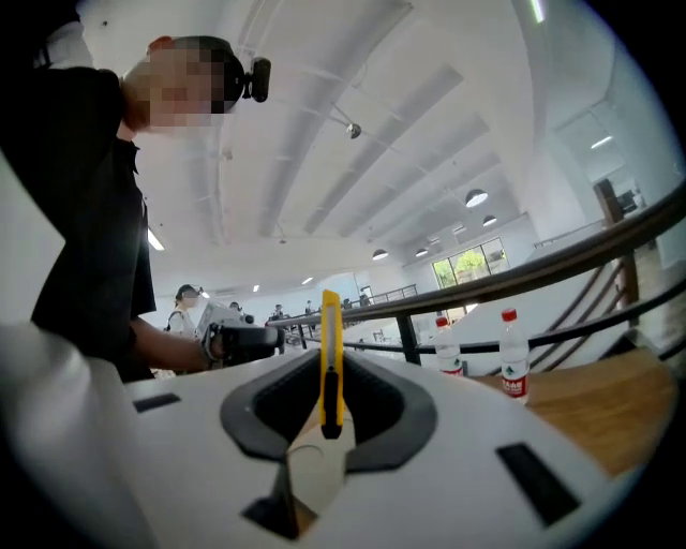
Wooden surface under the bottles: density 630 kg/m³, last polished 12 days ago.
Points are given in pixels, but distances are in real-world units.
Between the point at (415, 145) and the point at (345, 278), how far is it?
4.39 meters

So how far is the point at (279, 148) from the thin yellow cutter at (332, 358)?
3.14 meters

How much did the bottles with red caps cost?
The photo can't show their price.

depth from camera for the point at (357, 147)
2.60 meters

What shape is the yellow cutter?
It is long, thin and straight.

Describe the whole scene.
This is a wide fisheye view of a bright indoor space with a white ceiling, hanging lamps and dark railings. A person in a dark top stands on the left, and a gripper in the foreground has a yellow cutter at its jaws. Two clear bottles with red caps stand on the right, and other people are visible in the background.

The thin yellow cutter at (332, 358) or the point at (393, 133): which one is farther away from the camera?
The point at (393, 133)

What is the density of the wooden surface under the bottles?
630 kg/m³.

